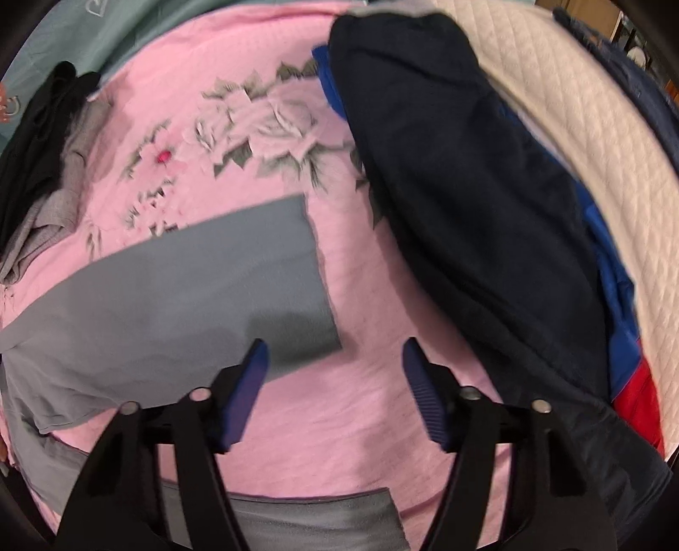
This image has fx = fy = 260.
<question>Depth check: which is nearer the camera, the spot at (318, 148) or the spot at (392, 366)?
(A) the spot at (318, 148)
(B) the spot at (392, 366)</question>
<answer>B</answer>
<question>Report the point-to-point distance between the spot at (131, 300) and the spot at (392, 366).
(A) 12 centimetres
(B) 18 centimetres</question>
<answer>B</answer>
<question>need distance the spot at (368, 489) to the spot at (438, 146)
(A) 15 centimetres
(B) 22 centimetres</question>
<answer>B</answer>
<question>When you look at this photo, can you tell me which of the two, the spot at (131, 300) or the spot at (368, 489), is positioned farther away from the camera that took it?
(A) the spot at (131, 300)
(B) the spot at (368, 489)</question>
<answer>A</answer>
